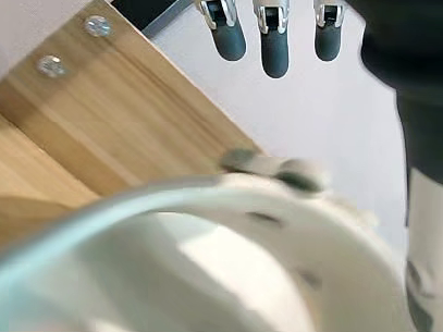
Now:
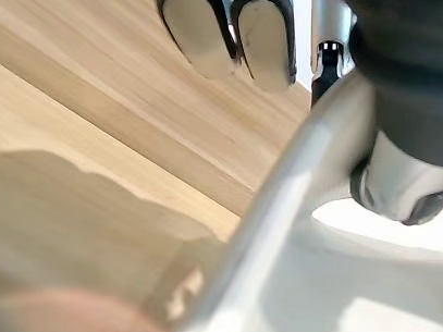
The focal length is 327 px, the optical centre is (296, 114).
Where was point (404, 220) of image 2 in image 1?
on the gripper
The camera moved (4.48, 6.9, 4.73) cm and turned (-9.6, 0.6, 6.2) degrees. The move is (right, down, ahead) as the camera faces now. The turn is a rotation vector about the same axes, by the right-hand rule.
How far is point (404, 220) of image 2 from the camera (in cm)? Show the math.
Match in image 1: it moves with the camera, so can't triangulate
Depth by eye ≈ 9.2 cm
